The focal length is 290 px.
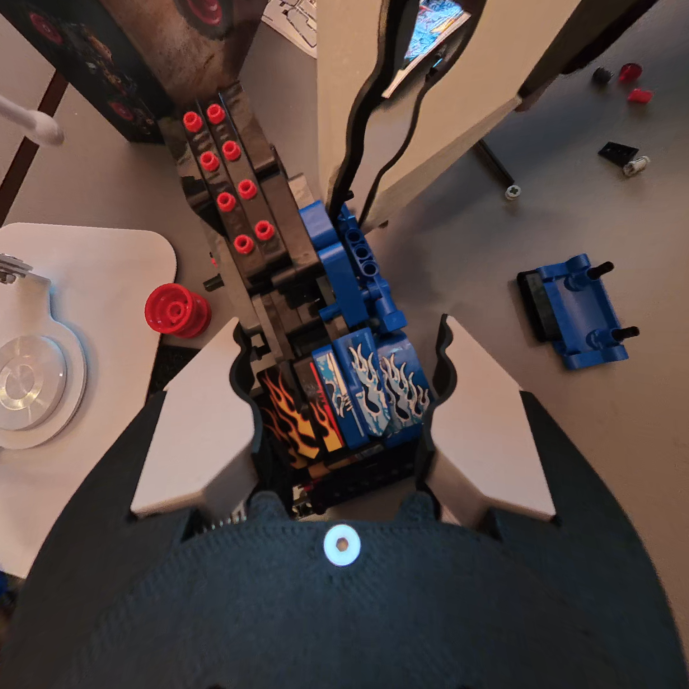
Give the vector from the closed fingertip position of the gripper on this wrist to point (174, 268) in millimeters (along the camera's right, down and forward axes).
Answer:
(-114, -35, 43)

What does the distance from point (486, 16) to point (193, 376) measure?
12.5cm

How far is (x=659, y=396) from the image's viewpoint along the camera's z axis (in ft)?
0.474

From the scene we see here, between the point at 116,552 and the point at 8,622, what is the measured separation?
22.7 cm

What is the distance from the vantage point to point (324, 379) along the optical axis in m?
0.106

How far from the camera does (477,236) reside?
0.171 meters

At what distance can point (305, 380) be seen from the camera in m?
0.107

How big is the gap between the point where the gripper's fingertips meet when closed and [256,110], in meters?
0.176

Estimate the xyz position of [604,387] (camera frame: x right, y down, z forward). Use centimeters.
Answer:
(13.4, 2.2, 14.9)

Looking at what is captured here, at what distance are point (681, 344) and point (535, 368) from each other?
70mm

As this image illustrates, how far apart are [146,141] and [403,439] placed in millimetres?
276

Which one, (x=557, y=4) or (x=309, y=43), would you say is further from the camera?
(x=309, y=43)

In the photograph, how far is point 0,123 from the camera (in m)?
0.245

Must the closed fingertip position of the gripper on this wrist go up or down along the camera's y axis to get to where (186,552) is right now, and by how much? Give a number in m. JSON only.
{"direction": "down", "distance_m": 0.050}

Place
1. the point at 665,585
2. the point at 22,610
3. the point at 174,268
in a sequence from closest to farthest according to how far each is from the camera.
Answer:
the point at 22,610, the point at 665,585, the point at 174,268

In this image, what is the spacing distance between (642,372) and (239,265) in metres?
0.198

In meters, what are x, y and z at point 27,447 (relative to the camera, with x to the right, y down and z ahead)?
(-0.201, 0.065, 0.183)

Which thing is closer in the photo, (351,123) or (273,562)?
(273,562)

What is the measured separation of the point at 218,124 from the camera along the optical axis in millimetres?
99

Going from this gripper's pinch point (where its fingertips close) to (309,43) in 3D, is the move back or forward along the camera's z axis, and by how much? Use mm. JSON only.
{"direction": "forward", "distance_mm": 59}

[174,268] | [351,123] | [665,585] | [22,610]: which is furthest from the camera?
[174,268]

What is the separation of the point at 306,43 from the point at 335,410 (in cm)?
26.6

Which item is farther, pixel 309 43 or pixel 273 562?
pixel 309 43

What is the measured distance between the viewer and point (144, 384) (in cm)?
18.4

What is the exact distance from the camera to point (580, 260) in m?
0.148

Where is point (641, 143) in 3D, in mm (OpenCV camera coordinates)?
(170, -115, 165)

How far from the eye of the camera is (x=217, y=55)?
193 millimetres
